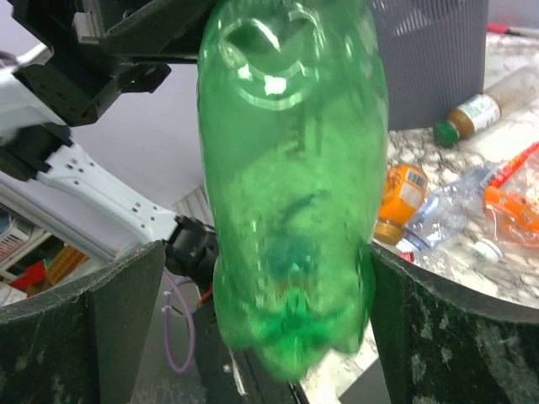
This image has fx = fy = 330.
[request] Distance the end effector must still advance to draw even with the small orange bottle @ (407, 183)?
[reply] About 25.1 cm
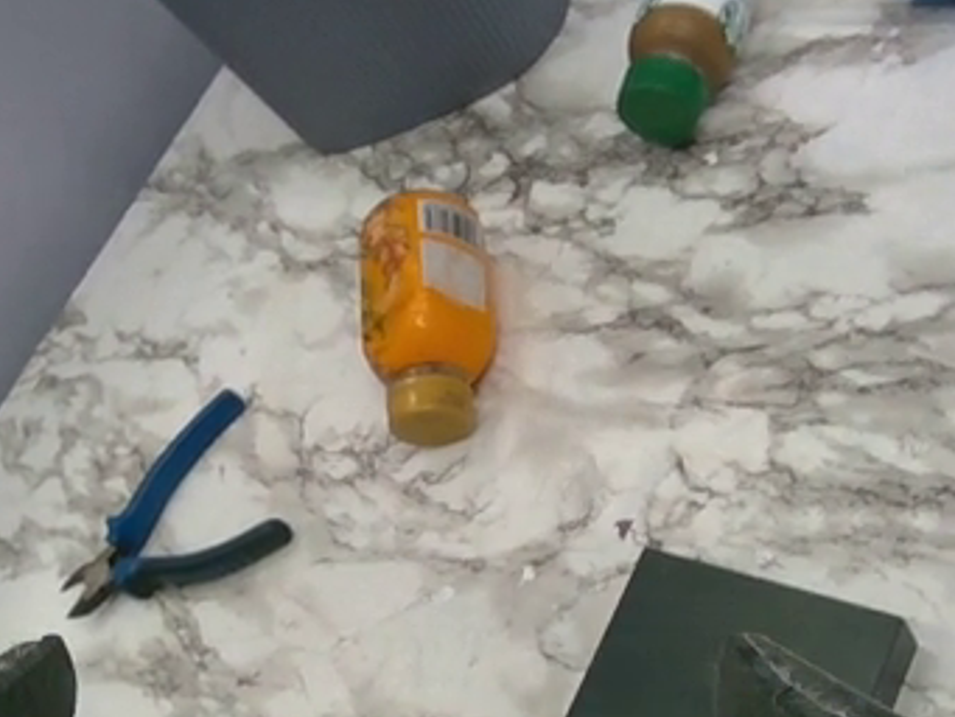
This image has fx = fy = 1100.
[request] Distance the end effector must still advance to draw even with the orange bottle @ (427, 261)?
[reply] About 33.9 cm
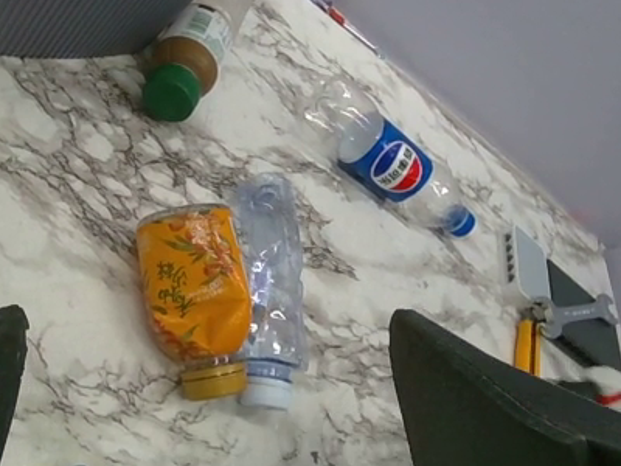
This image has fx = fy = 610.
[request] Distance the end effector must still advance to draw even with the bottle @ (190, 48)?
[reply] About 31.5 cm
